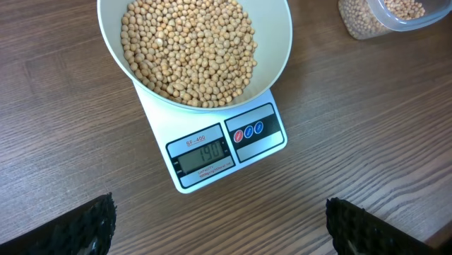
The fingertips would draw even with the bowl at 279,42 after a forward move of 16.8 cm.
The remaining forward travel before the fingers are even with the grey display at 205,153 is 15.4 cm.
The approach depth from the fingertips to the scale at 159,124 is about 15.9 cm.
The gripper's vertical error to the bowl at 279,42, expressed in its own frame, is 4.8 cm up.
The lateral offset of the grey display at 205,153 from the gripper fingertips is 2.5 cm to the left.
